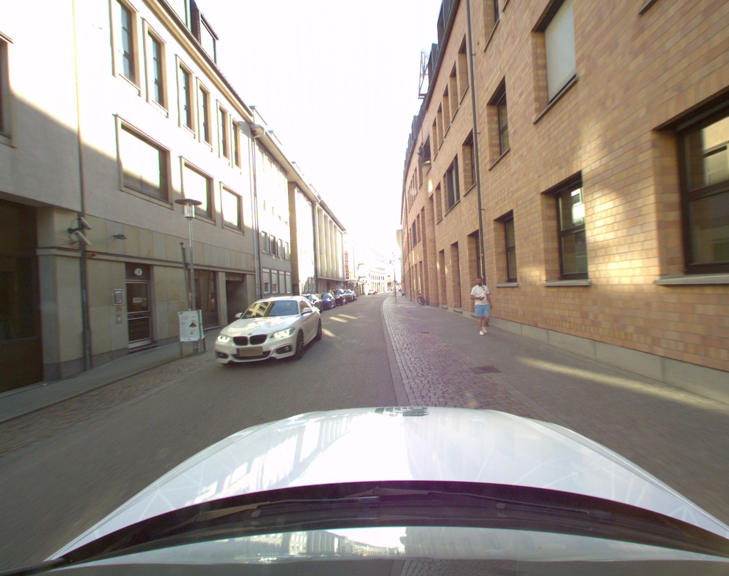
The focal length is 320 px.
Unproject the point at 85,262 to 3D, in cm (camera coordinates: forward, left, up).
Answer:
(938, 729, 68)

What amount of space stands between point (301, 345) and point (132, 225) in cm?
753

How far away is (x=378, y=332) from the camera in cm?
1103

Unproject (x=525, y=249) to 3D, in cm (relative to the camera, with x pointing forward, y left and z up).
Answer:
(797, -422, 98)

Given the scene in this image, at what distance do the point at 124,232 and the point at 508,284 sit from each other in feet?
38.2

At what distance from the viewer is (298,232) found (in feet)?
99.9

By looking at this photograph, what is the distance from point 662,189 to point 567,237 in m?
2.99

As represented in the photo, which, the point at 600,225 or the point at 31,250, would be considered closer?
the point at 600,225

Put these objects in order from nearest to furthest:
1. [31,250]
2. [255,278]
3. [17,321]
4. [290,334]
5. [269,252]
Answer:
[290,334]
[31,250]
[17,321]
[255,278]
[269,252]

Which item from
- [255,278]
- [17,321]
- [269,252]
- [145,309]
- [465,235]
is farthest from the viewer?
[269,252]

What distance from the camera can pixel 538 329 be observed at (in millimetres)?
7521

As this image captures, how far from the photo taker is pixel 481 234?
426 inches

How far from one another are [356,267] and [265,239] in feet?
157

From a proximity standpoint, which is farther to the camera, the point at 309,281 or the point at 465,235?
the point at 309,281

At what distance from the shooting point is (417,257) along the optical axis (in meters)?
27.5

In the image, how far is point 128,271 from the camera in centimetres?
1092

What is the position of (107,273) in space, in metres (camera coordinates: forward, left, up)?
(10.00, 7.22, 0.42)

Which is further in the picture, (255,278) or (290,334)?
(255,278)

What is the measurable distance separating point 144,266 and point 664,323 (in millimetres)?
13613

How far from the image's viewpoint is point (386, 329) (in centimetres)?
1192

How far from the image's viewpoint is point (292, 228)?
30190mm

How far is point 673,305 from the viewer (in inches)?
153

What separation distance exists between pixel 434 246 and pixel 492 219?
11.6m
